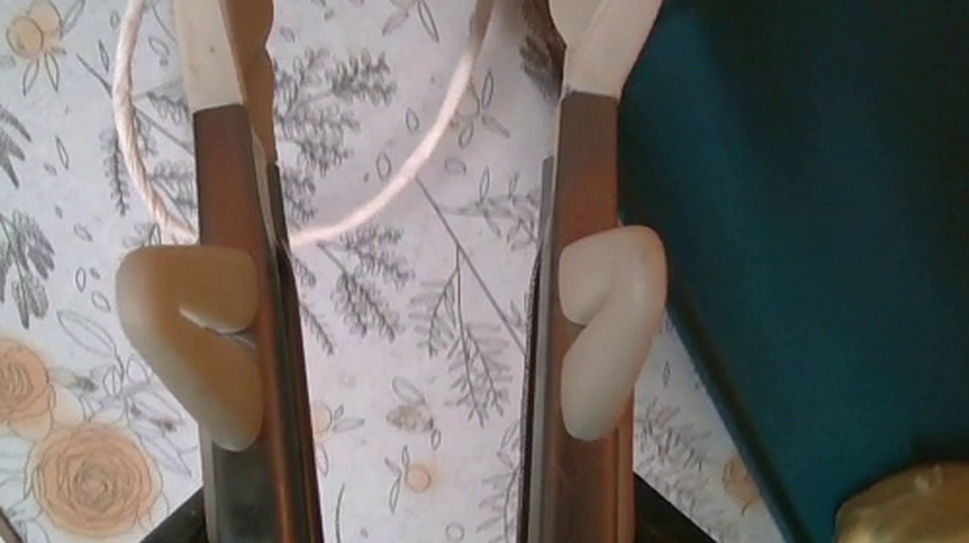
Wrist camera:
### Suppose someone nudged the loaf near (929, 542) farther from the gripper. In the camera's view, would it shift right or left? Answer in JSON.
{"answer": "right"}

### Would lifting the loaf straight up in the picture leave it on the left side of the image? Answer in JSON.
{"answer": "no"}

